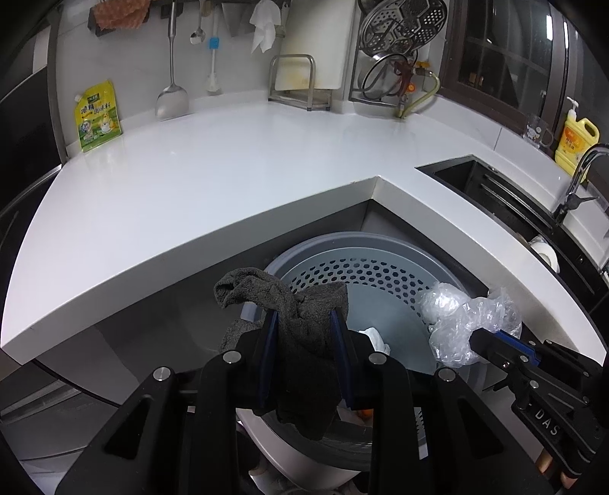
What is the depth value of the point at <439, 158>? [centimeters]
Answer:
40 cm
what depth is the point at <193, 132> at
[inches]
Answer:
15 in
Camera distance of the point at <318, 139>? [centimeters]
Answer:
36 cm
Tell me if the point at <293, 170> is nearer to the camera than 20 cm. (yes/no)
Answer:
no
